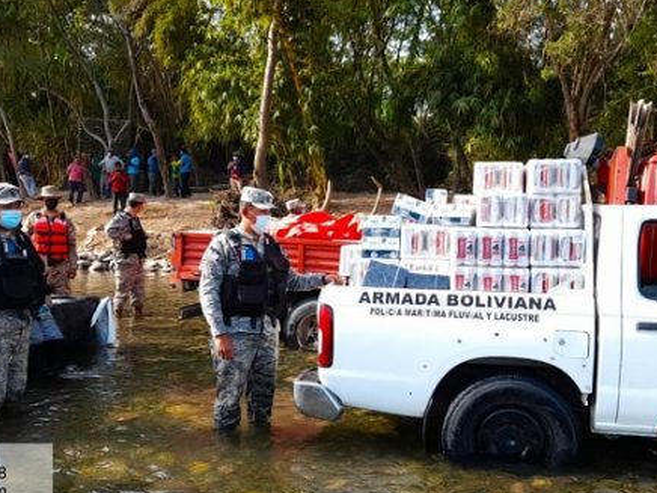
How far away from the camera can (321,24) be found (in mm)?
20981

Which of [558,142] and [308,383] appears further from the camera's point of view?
[558,142]

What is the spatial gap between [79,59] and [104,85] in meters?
1.90

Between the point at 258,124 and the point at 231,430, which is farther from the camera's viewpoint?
the point at 258,124

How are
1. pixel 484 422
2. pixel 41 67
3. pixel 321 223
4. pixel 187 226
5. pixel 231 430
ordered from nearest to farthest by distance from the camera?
pixel 484 422, pixel 231 430, pixel 321 223, pixel 187 226, pixel 41 67

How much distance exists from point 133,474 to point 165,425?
3.35ft

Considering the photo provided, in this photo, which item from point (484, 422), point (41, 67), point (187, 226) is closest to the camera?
point (484, 422)

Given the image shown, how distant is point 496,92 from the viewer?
21.5 meters

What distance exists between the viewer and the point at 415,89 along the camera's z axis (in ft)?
75.9

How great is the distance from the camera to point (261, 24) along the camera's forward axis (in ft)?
65.5

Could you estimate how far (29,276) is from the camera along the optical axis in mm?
6655

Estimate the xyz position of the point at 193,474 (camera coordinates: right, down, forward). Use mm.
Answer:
(-872, 1475, 5523)

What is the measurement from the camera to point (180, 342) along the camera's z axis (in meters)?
9.82

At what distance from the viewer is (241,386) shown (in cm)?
616

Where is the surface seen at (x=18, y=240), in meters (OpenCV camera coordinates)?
(-2.44, -0.05, 6.78)

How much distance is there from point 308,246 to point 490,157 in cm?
1421

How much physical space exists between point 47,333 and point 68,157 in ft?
77.6

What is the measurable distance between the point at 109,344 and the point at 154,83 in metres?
20.2

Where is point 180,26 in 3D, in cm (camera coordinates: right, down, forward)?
(-414, -615, 2368)

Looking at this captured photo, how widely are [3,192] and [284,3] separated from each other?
1427cm

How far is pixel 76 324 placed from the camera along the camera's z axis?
8838 millimetres

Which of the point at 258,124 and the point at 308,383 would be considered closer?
the point at 308,383

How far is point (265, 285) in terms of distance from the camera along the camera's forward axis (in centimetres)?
605
